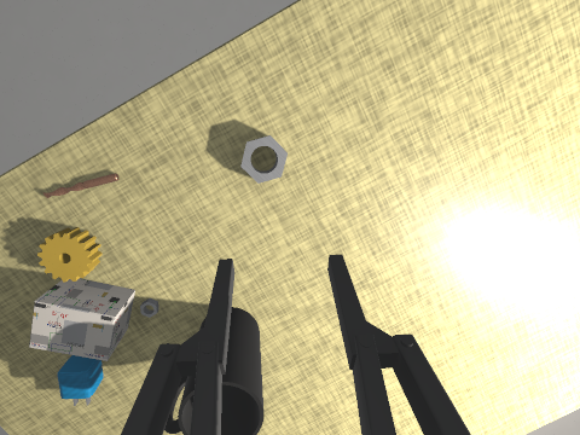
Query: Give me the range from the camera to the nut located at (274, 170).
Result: 292 millimetres
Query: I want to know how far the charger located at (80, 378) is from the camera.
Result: 305 millimetres
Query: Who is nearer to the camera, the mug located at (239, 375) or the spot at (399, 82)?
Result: the mug located at (239, 375)
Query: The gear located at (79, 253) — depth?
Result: 287 millimetres
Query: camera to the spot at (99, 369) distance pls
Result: 330 millimetres
